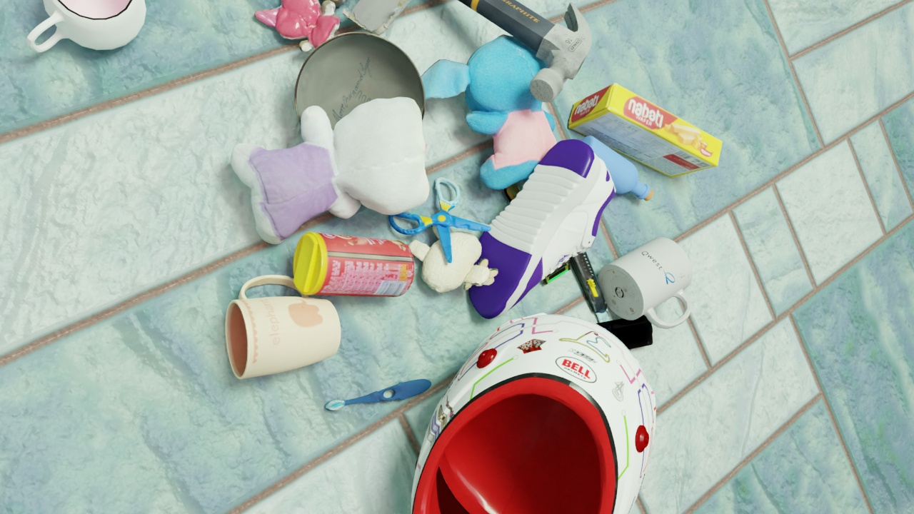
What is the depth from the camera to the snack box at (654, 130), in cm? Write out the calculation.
Opposite edges: (579, 100), (715, 166)
Real size across the view ≈ 21.3 cm
Size in the image = √((715 − 579)² + (166 − 100)²) = 151 px
Focal length ≈ 660 px
Depth = focal length × real size ÷ size in the image = 660 × 21.3 ÷ 151 = 93.1 cm
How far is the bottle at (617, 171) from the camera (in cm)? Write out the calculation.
Opposite edges: (582, 139), (651, 197)
Real size across the view ≈ 12.7 cm
Size in the image = √((651 − 582)² + (197 − 139)²) = 90 px
Depth = focal length × real size ÷ size in the image = 660 × 12.7 ÷ 90 = 93.1 cm
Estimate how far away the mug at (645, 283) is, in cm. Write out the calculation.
Opposite edges: (597, 276), (692, 275)
Real size across the view ≈ 13.0 cm
Size in the image = √((692 − 597)² + (276 − 275)²) = 95 px
Depth = focal length × real size ÷ size in the image = 660 × 13.0 ÷ 95 = 90.3 cm
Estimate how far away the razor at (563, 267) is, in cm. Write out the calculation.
Opposite edges: (517, 183), (556, 277)
Real size across the view ≈ 13.5 cm
Size in the image = √((556 − 517)² + (277 − 183)²) = 102 px
Depth = focal length × real size ÷ size in the image = 660 × 13.5 ÷ 102 = 87.4 cm
